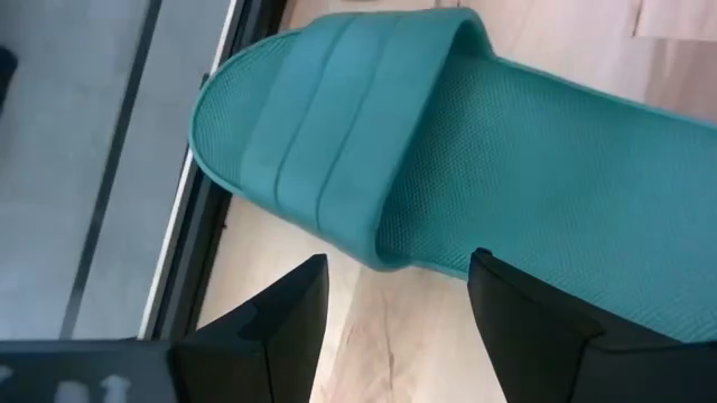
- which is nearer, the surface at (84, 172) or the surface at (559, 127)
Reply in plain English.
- Pretty sure it's the surface at (559, 127).
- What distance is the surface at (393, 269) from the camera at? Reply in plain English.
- 14.2 cm.
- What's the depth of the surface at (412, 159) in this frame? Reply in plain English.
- Roughly 14.8 cm from the viewpoint.
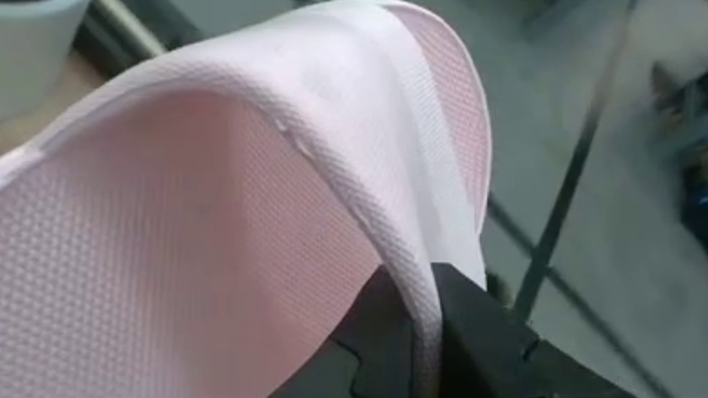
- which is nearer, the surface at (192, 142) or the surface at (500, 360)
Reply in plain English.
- Pretty sure it's the surface at (500, 360).
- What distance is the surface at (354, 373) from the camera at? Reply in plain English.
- 6.6 cm.
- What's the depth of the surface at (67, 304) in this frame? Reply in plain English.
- Roughly 11.2 cm from the viewpoint.
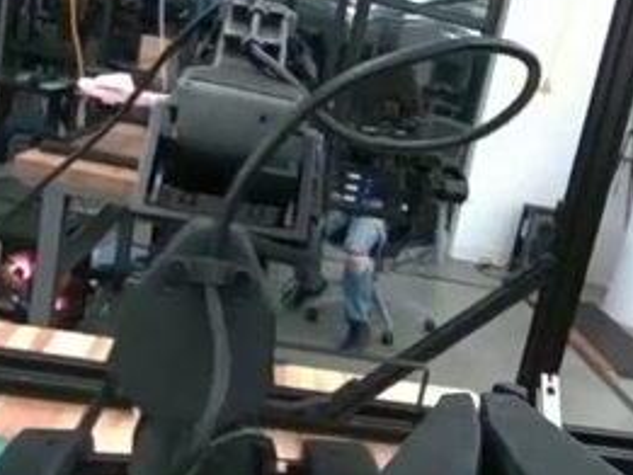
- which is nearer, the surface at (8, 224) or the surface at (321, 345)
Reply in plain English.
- Pretty sure it's the surface at (8, 224).
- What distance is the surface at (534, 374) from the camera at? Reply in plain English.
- 84.0 cm.
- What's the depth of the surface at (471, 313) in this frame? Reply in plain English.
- Roughly 82.7 cm from the viewpoint.
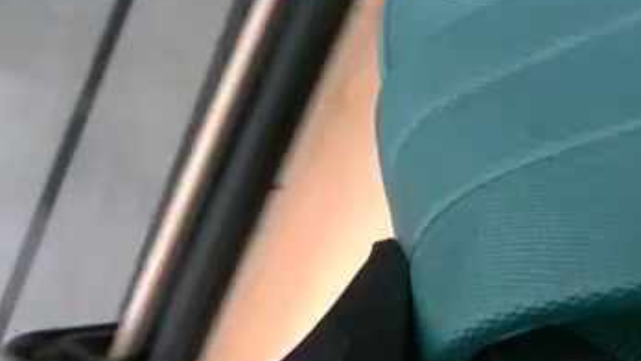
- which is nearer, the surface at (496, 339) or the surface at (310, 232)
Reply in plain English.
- Pretty sure it's the surface at (496, 339).
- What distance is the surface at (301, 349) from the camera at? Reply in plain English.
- 6.9 cm.
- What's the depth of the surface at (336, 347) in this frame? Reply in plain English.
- Roughly 6.8 cm from the viewpoint.
